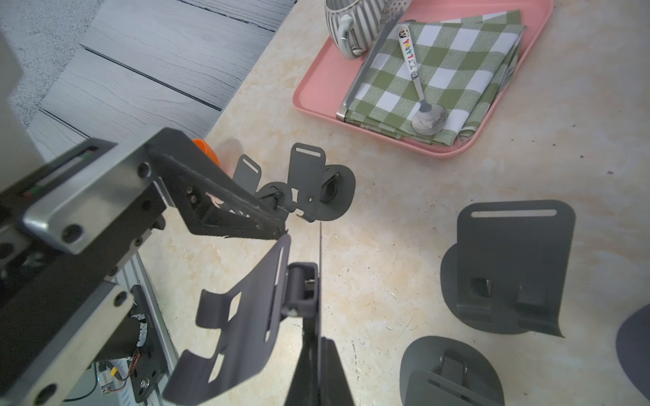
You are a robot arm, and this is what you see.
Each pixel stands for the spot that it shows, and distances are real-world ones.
Q1. The spot at (581, 352) from the spot at (336, 75), distance?
A1. 42.9 cm

Q2. For this image, determine the depth of the spot at (581, 352).
A2. 17.7 cm

Q3. So how far is the spot at (94, 165) from the spot at (362, 28)?
A3. 35.6 cm

Q4. Is the spot at (362, 28) more distant from the camera than 16 cm? Write 1 for yes and 0 for no.
A4. 1

